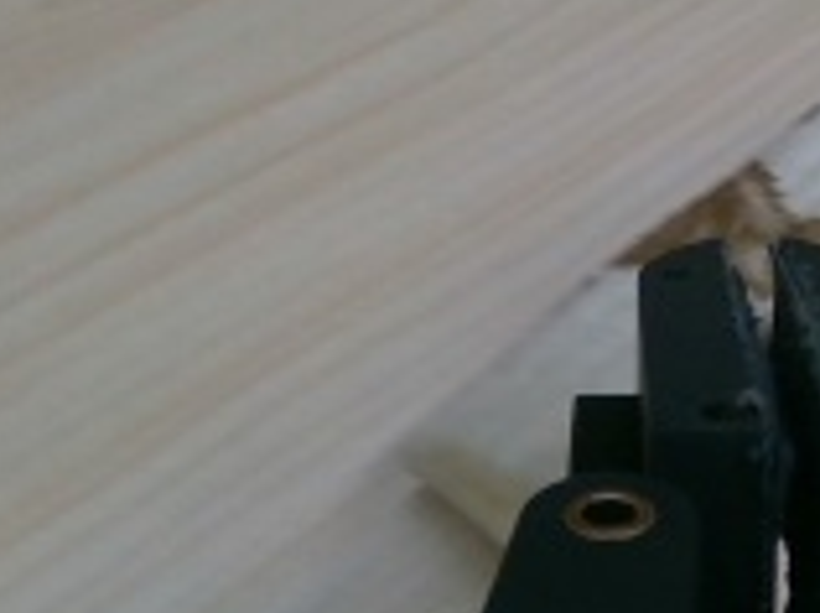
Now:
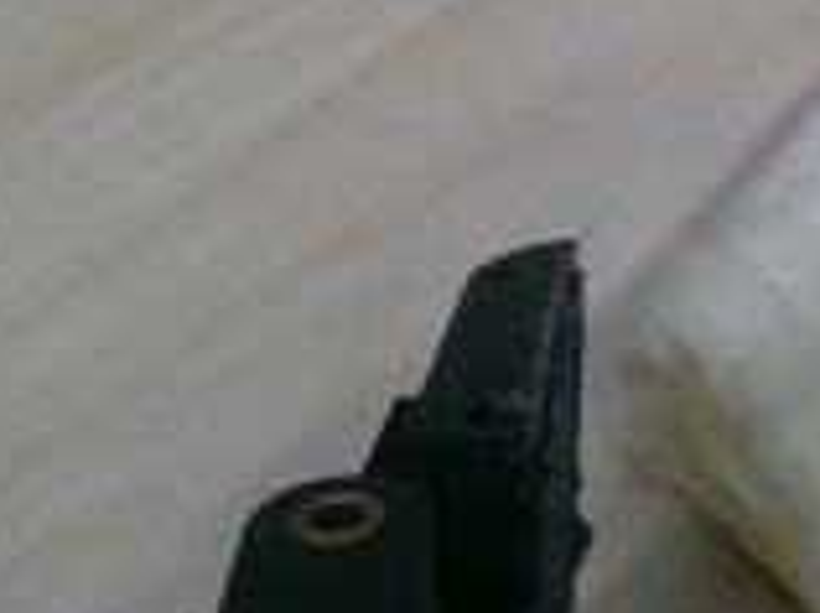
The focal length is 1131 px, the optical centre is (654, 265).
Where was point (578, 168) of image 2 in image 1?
hidden
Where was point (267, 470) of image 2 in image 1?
out of view
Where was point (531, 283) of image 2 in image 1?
on the gripper
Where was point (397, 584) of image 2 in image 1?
on the gripper
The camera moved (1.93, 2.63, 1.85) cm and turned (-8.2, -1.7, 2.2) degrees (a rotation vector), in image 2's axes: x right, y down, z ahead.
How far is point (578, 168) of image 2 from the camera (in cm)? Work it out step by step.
Match in image 1: hidden, so can't triangulate
Depth ≈ 16.5 cm
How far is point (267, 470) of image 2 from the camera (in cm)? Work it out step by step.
Match in image 1: out of view, so can't triangulate
Depth ≈ 14.3 cm
